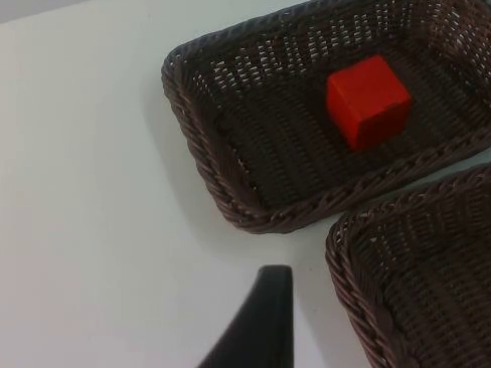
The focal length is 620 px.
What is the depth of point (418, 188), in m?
0.444
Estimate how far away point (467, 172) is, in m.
0.450
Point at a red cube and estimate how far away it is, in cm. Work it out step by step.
Pixel: (368, 101)
Endpoints: (350, 66), (386, 138)
Apparent span = sqrt((386 - 350)**2 + (138 - 66)**2) = 80 px
True span ~ 6.7 cm
Distance from the camera = focal length * true span / apparent span = 620 * 6.7 / 80 = 51.9 cm
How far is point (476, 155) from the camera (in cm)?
52.3
